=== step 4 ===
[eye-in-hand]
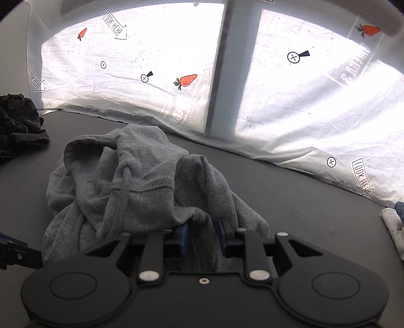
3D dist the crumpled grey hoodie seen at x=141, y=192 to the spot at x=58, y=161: 0.367 m
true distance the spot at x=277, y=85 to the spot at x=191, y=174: 0.340 m
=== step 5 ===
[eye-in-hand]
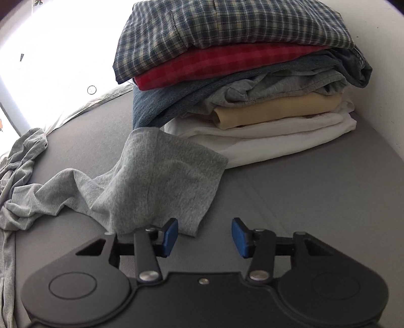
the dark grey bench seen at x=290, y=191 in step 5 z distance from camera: 0.180 m
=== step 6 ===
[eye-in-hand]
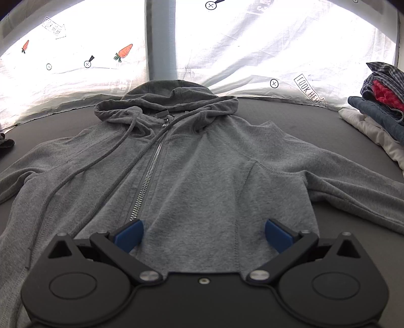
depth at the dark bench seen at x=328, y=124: 0.369 m
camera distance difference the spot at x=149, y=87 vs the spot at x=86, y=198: 0.242 m
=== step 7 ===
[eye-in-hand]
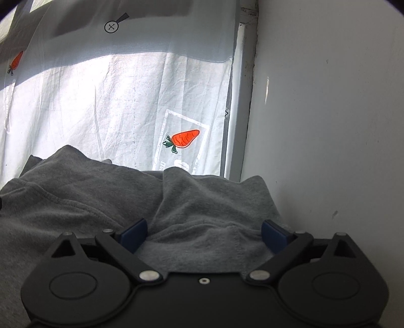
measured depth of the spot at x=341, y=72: 0.108 m
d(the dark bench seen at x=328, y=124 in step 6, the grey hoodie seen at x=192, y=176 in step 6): 0.375 m
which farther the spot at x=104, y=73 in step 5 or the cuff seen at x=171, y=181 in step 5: the spot at x=104, y=73 in step 5
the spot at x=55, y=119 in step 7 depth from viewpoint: 0.282 m
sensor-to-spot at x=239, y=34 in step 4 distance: 0.320 m
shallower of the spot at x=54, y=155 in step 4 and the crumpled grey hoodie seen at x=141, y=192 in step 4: the crumpled grey hoodie seen at x=141, y=192 in step 4
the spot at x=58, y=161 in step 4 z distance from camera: 0.330 m
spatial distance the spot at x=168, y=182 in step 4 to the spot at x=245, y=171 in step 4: 0.304 m
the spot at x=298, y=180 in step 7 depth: 0.187 m
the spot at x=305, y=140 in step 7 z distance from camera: 0.174 m
